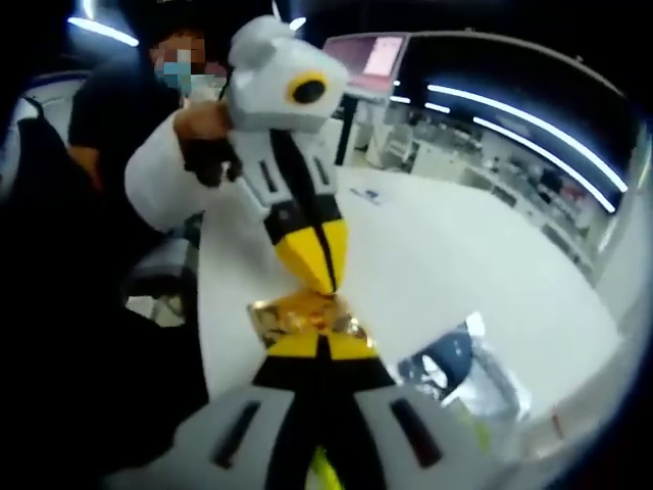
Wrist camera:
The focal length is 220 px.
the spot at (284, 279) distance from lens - 16 centimeters
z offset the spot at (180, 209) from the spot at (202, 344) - 11 centimeters
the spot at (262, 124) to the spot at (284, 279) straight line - 12 centimeters
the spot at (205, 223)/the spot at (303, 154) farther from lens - the spot at (205, 223)
